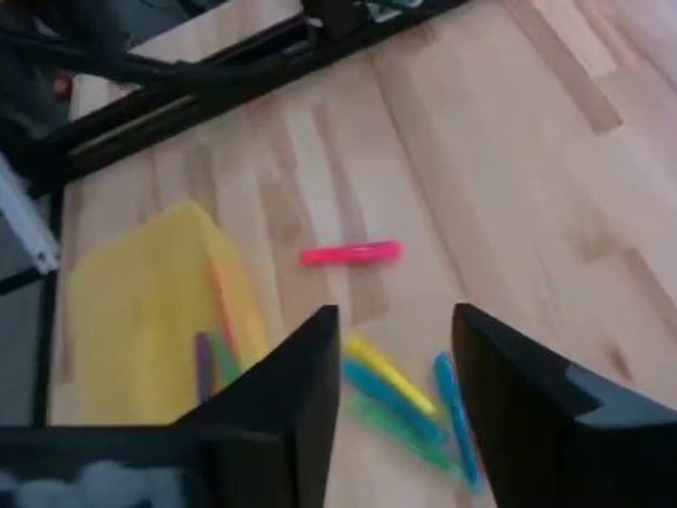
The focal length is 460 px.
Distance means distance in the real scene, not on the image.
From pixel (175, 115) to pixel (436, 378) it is 391mm.
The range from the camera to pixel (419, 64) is 439mm.
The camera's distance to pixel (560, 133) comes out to 358mm.
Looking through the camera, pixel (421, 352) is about 324mm away.
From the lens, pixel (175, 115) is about 506mm away.
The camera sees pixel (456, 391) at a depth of 302mm.
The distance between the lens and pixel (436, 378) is 312mm.
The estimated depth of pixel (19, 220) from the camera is 475mm.
